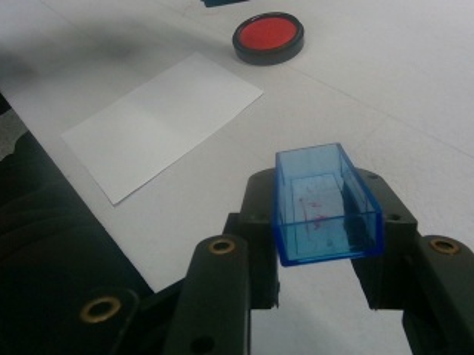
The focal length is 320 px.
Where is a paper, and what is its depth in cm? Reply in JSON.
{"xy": [131, 141], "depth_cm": 26.0}
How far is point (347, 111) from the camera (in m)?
0.25
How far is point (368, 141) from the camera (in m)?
0.23
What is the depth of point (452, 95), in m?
0.25
